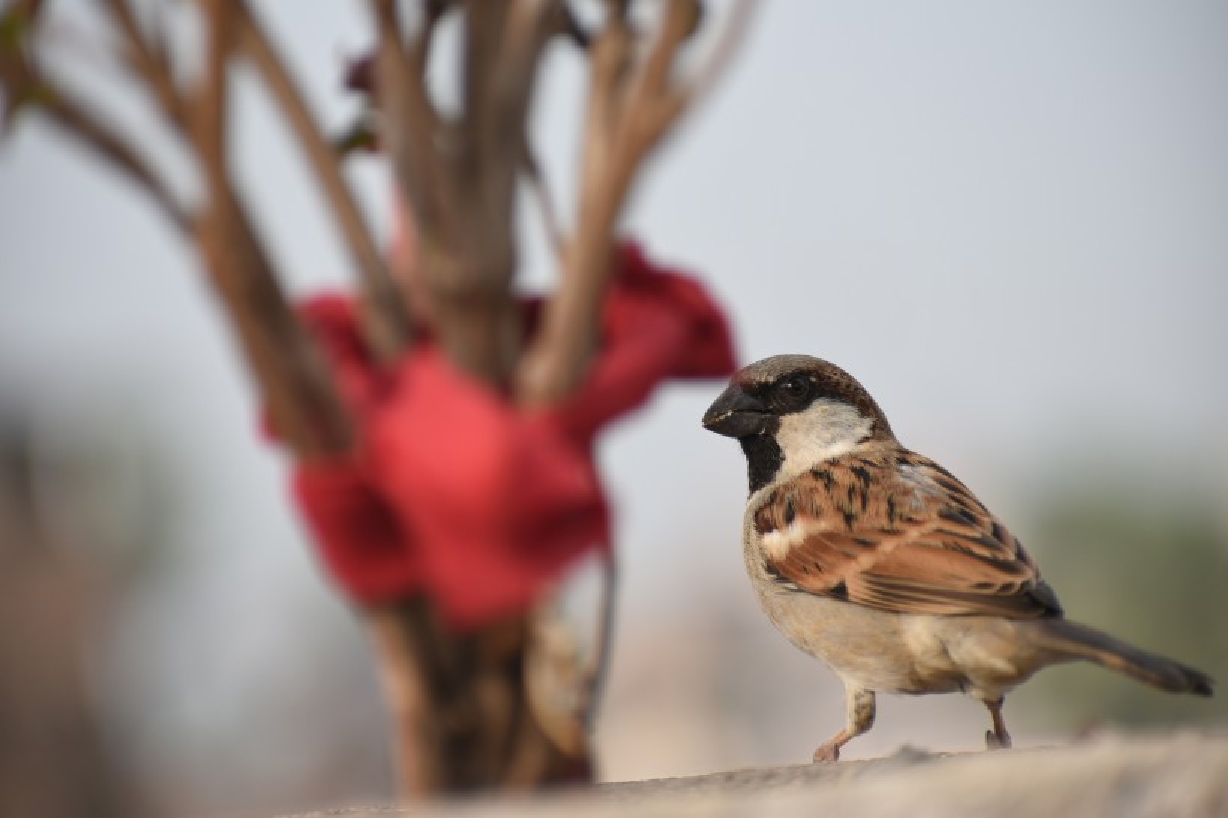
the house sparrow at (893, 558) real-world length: 13.5 centimeters
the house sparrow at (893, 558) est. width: 5.4 centimeters
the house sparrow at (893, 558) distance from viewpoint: 54.7 centimeters
